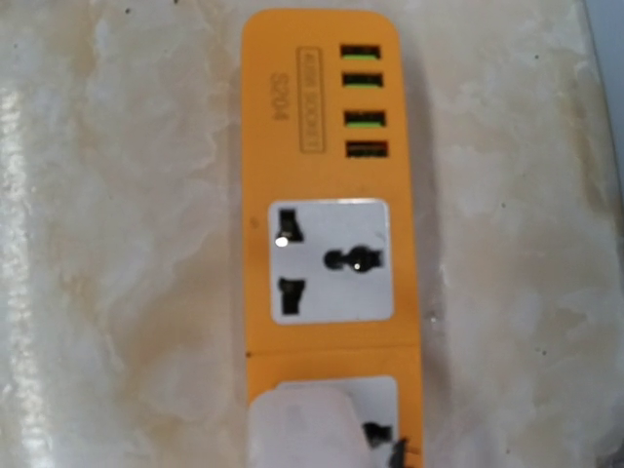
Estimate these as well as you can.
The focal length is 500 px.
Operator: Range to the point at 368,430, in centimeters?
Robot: Depth: 13.1 cm.
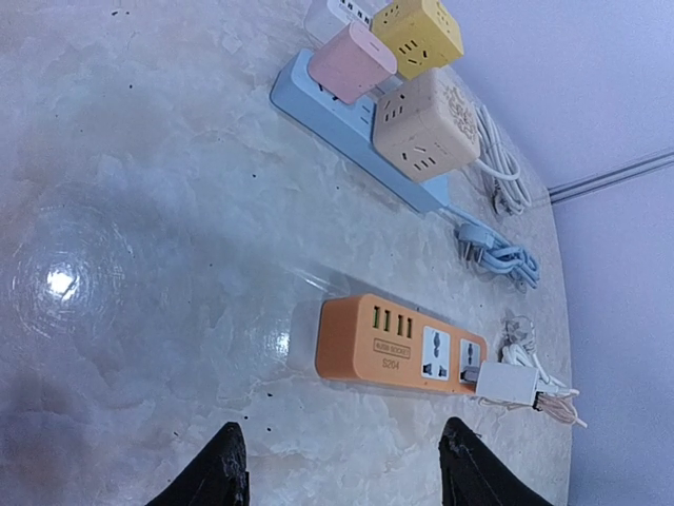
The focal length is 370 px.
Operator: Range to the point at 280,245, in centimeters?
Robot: Depth: 21.3 cm.
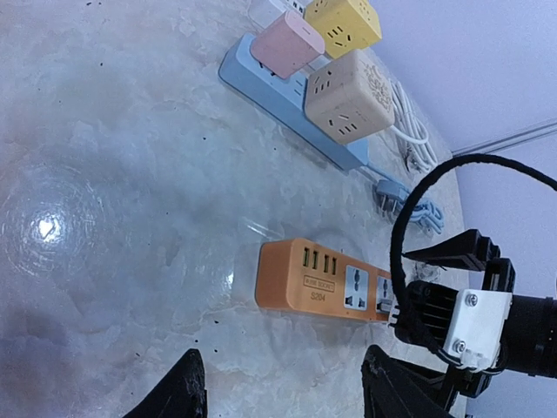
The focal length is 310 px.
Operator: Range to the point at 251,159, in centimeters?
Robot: Depth: 23.4 cm.
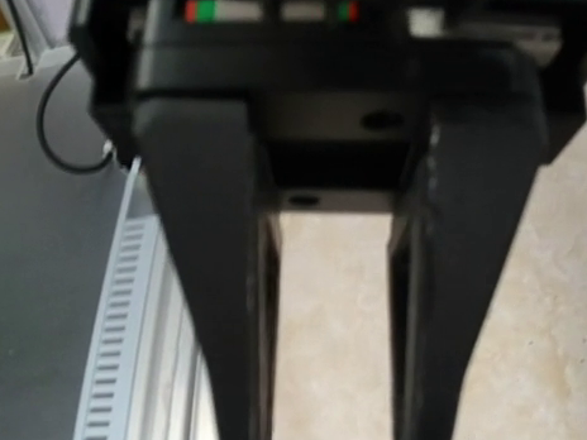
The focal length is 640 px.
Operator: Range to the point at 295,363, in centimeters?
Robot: Depth: 42.9 cm.
